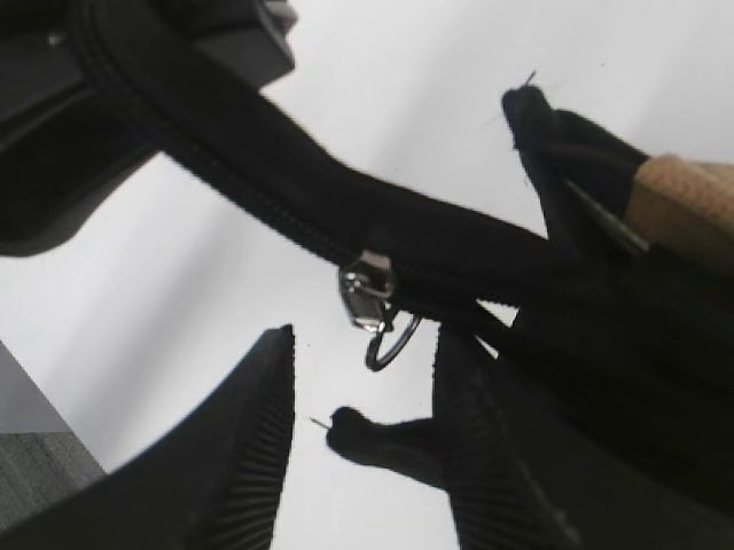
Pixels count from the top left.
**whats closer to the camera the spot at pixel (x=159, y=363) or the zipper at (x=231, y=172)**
the zipper at (x=231, y=172)

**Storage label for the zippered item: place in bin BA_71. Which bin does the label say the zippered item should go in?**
The label says it should go in bin BA_71.

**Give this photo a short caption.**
Black zipper above a robot gripper

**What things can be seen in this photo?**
A black zipper with a metal slider, dark ribbed gripper fingers, some black fabric, a tan piece at the right and a white surface are in view.

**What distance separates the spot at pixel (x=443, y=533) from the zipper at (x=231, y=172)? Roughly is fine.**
approximately 11 inches

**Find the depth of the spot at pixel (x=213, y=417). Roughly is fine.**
approximately 3 inches

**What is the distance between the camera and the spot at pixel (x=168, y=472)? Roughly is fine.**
approximately 3 inches

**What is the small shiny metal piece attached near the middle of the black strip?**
It is a zipper pull with a metal slider.

